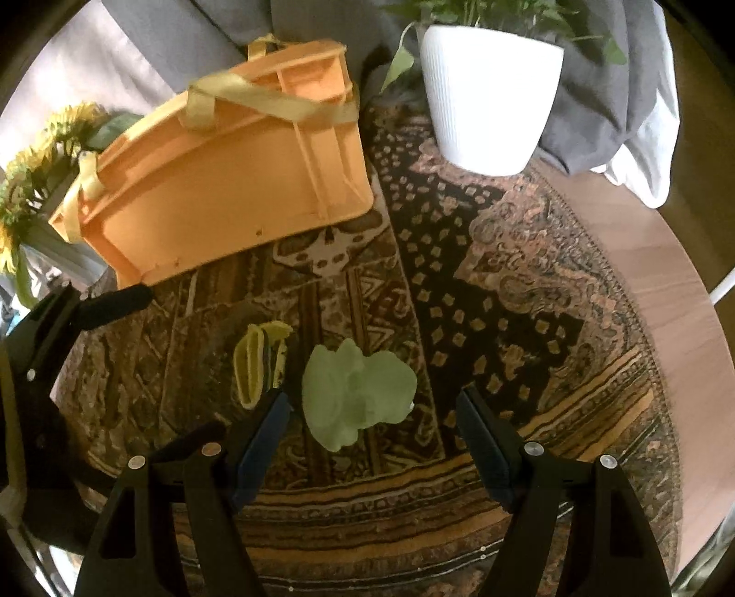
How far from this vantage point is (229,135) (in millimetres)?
138

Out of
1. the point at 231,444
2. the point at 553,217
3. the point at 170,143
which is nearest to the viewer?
the point at 231,444

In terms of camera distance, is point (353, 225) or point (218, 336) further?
point (353, 225)

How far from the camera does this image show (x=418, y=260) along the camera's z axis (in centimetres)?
20.3

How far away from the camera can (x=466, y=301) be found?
0.596ft

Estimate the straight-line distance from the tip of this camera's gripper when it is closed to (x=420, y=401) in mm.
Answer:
39

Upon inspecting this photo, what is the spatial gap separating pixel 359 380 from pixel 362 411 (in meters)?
0.01

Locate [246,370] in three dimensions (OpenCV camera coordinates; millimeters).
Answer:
(-79, 35, 163)

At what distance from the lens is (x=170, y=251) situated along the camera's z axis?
8.38 inches

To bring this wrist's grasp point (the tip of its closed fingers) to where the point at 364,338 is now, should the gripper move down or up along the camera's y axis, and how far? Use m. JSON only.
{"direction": "up", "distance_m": 0.022}

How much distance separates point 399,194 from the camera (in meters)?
0.24

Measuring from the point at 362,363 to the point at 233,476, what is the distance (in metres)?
0.08

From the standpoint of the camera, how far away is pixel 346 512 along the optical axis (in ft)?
0.42

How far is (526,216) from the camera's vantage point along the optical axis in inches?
8.37

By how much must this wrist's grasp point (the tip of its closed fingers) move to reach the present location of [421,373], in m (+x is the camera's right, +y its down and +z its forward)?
(0.028, -0.002, 0.034)

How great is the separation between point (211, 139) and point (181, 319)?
0.15 metres

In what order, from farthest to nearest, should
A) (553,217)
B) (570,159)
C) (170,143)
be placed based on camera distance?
(570,159)
(553,217)
(170,143)

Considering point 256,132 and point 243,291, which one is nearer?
point 256,132

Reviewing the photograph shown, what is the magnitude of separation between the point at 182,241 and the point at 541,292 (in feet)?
0.98

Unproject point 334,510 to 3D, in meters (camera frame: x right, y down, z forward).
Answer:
(-0.021, 0.109, 0.129)

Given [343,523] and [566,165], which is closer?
[343,523]

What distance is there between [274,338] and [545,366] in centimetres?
17.3

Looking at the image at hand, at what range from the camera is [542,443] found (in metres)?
0.13

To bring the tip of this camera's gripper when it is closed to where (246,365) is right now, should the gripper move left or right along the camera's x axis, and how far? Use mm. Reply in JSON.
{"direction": "left", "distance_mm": 81}

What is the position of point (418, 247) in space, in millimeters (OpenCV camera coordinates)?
(35, -51, 209)

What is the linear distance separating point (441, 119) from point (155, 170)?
10.00 inches

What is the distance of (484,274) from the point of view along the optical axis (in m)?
0.19
